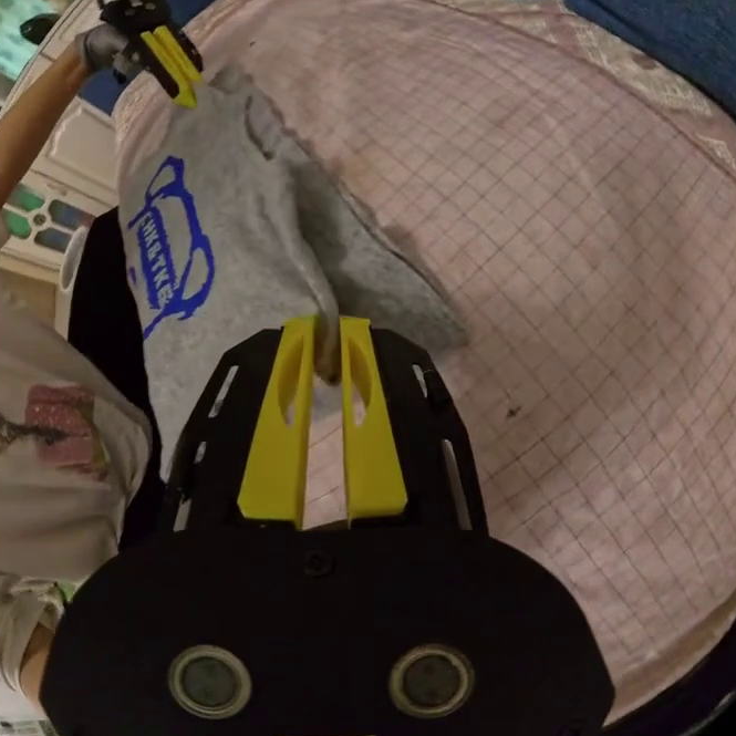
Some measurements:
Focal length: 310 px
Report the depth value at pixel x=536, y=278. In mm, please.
190

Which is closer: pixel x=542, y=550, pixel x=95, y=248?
pixel x=542, y=550

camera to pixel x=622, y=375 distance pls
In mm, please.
166

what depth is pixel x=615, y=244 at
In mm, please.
167

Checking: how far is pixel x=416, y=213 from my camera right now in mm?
216

